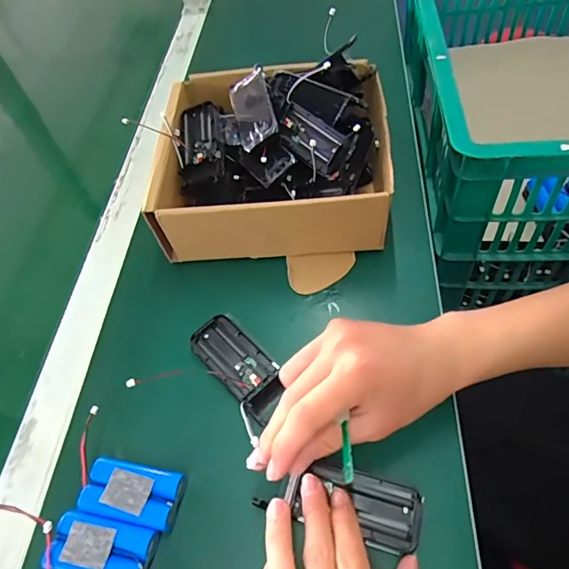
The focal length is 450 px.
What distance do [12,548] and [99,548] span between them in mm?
76

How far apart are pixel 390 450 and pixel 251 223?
21.0 centimetres

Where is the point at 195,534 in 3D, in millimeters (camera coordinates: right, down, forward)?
(-60, 169, 307)

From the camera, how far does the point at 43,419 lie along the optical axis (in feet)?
1.185

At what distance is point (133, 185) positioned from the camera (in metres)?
0.513

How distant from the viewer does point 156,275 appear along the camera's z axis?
17.27 inches

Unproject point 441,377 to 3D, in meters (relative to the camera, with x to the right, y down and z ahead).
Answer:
(0.100, 0.060, 0.290)

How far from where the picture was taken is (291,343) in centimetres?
37.5

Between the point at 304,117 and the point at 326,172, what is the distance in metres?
0.058

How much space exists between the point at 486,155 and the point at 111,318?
1.186 ft

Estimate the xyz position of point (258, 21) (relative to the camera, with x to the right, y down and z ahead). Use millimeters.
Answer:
(-53, -535, 924)

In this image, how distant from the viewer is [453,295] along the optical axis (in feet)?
1.895

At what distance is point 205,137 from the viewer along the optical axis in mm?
448

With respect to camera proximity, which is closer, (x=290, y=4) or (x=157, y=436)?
(x=157, y=436)

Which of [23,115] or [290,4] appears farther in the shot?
[23,115]

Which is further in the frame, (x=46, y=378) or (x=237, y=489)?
(x=46, y=378)

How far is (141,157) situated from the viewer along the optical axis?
529mm

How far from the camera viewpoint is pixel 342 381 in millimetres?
265

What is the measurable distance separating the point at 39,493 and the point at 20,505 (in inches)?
0.56

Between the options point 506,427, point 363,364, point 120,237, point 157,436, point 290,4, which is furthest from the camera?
point 290,4

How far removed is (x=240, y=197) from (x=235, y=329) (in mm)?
148

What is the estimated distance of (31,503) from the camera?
32.2 centimetres

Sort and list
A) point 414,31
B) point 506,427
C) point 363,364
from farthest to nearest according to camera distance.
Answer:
point 414,31 > point 506,427 > point 363,364
